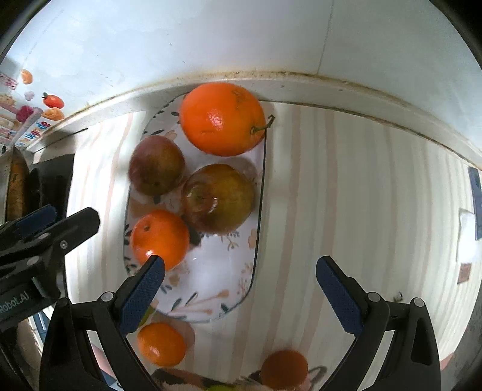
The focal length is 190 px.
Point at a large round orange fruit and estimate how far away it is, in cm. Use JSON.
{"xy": [159, 342], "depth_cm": 15.5}
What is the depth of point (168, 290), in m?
0.192
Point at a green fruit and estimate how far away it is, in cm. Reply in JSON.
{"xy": [218, 196], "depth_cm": 14.6}
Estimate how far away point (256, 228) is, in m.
0.175
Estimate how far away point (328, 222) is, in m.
0.189
